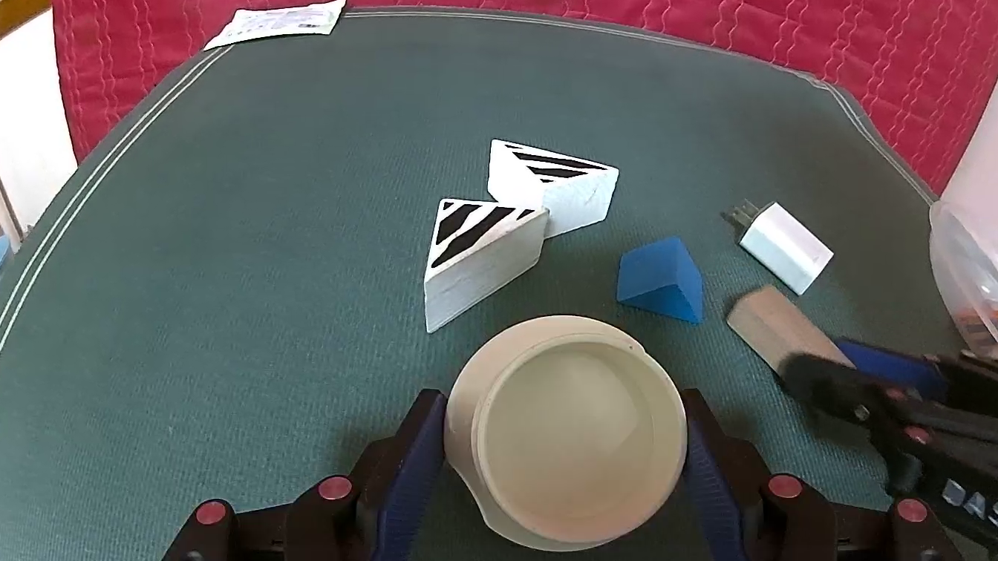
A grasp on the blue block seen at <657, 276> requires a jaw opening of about 1.4 inches.
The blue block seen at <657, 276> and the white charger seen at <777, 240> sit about 2.9 inches from each other.
